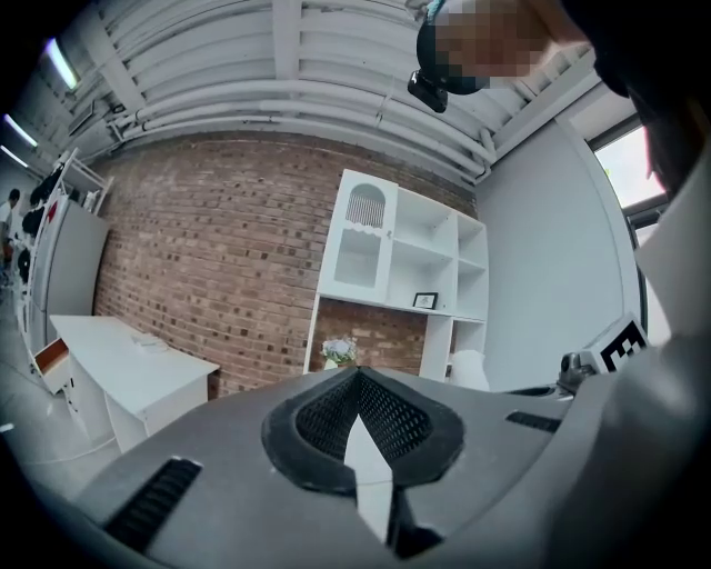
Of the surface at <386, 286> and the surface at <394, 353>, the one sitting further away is the surface at <394, 353>.
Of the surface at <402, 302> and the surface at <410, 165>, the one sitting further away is the surface at <410, 165>.
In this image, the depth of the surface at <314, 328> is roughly 0.929 meters.
